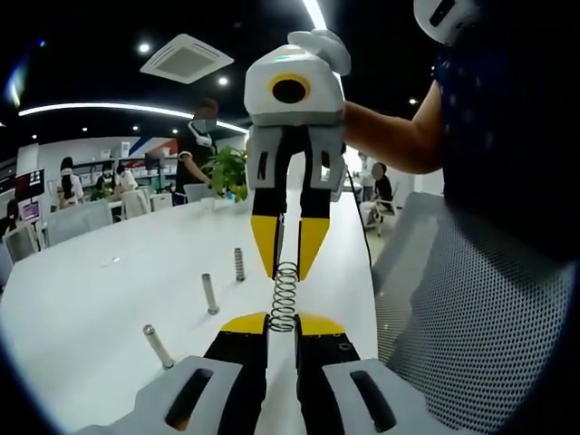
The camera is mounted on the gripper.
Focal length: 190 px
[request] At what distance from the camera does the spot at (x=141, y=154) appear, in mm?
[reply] 3600 millimeters
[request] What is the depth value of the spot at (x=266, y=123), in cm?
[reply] 15.1 centimeters
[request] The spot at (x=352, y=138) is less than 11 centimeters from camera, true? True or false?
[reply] false
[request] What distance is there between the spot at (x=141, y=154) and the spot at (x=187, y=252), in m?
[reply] 5.052 meters
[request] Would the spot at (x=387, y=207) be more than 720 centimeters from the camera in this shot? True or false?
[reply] false
